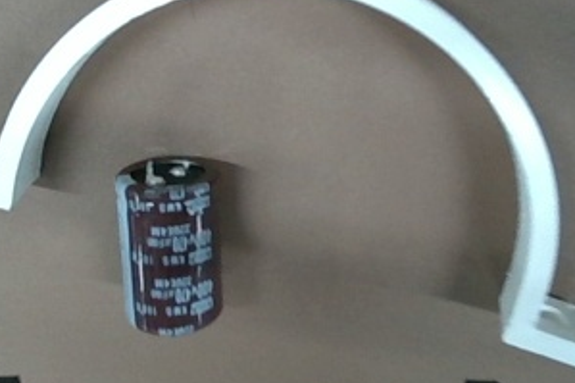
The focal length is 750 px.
Could a parallel gripper set to 10mm close around the dark brown electrolytic capacitor?
Nope

what is distance of the dark brown electrolytic capacitor to the camera
Give it in mm. Roughly is fine. Tell me briefly.
Its depth is about 210mm.

From the image, estimate how long the dark brown electrolytic capacitor really is. Give it in mm. Roughly is fine. Tell me briefly.
Around 53mm, longest side.

